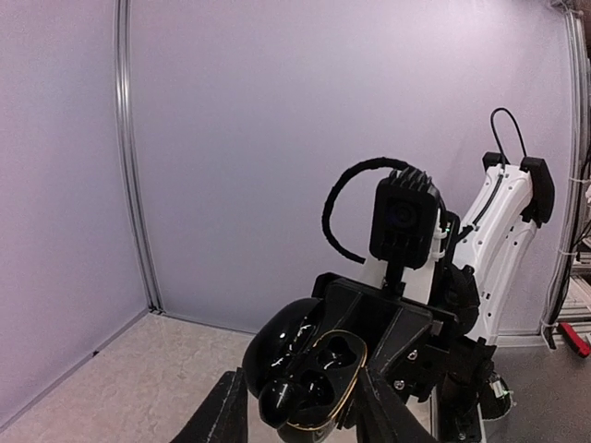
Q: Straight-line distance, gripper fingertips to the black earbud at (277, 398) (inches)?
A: Distance is 0.4 in.
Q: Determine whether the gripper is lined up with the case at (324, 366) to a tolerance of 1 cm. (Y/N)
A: N
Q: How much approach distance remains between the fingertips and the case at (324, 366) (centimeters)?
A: 2.1 cm forward.
